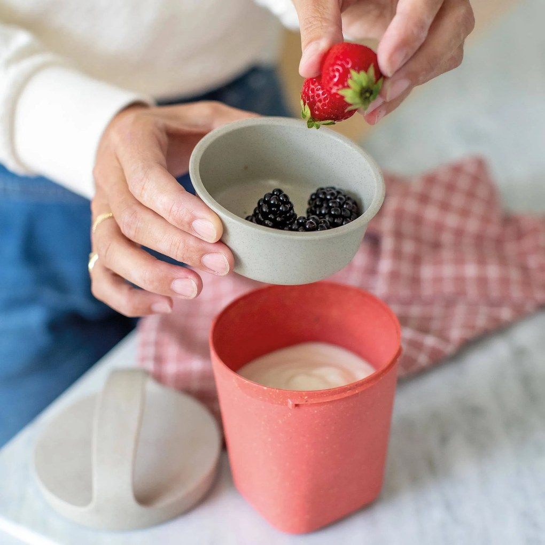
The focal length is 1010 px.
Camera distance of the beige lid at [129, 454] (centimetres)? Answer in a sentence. The distance between the lens and the beige lid at [129, 454] is 52.5 centimetres.
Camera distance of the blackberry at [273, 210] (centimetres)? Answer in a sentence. The distance between the lens and the blackberry at [273, 210] is 47.2 centimetres.
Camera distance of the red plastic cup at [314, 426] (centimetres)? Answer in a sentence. The distance between the lens and the red plastic cup at [314, 426] is 47.8 centimetres.
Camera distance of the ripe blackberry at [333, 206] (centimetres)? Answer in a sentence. The distance between the lens and the ripe blackberry at [333, 206] is 47.7 centimetres.
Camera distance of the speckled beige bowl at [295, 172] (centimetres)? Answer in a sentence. The distance between the lens and the speckled beige bowl at [295, 172] is 51.5 centimetres.
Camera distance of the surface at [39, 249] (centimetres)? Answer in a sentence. The distance between the lens and the surface at [39, 249] is 72.6 centimetres.
